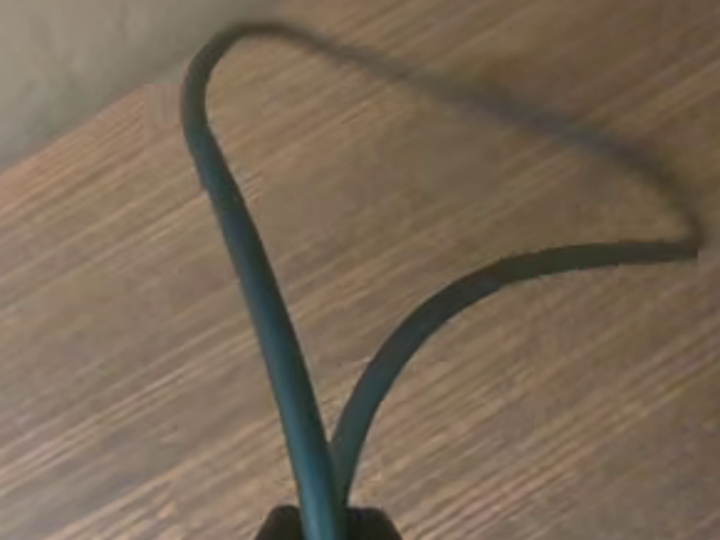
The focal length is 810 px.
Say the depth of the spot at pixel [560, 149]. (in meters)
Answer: about 0.235 meters
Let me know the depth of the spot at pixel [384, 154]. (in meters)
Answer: about 0.247 meters
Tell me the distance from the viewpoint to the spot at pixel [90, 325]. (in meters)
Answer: about 0.239 meters
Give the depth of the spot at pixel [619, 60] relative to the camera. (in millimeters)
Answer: about 246 millimeters
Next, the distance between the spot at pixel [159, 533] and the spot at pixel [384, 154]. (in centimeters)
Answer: about 12.6 centimeters
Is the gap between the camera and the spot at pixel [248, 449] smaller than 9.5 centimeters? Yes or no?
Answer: no
